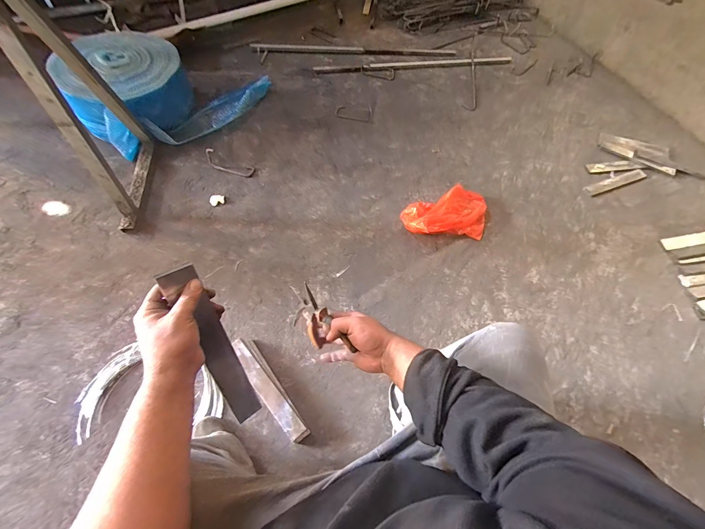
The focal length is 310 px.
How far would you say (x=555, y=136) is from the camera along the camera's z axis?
145.1cm

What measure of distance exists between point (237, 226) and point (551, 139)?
1.435 m

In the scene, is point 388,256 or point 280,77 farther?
point 280,77

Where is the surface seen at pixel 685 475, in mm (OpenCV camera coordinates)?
(915, 581, 863)

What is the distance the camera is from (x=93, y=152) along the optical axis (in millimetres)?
908

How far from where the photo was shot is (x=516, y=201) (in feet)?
4.198

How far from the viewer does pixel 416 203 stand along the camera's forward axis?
3.987ft

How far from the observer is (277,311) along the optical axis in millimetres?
1051

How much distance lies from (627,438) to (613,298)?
0.458 meters

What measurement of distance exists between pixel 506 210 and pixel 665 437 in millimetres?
848

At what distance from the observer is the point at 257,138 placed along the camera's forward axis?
1.325 meters

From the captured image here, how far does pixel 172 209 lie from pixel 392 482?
1126 millimetres

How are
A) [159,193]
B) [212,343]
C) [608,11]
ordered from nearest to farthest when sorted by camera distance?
1. [212,343]
2. [159,193]
3. [608,11]

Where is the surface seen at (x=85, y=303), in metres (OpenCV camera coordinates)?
(-0.870, 0.126, 1.022)

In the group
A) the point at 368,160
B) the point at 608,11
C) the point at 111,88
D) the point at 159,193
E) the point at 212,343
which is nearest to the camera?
the point at 212,343

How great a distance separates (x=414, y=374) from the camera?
0.446 metres

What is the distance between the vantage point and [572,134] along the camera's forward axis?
1466 millimetres

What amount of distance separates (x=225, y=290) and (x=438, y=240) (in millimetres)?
789

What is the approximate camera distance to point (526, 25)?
1.815m

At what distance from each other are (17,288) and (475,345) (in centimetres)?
137.3

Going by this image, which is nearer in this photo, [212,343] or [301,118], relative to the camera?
[212,343]

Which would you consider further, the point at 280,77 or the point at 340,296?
the point at 280,77

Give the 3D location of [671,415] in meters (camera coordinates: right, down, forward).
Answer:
(0.966, 0.457, 0.951)
